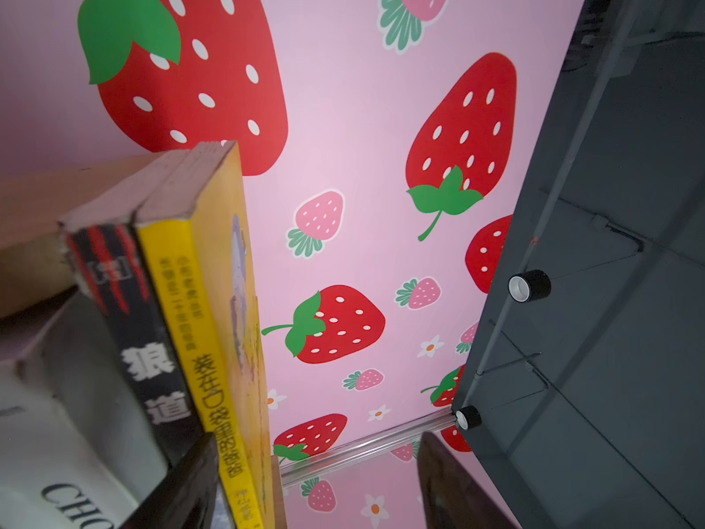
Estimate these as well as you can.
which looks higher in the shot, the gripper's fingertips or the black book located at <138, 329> the black book located at <138, 329>
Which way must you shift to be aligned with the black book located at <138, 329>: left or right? left
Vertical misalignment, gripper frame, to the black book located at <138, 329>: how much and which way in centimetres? up by 4.3
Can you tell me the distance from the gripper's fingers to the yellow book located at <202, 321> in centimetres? 5.3
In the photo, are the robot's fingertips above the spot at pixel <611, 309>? no
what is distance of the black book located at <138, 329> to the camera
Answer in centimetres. 7.5
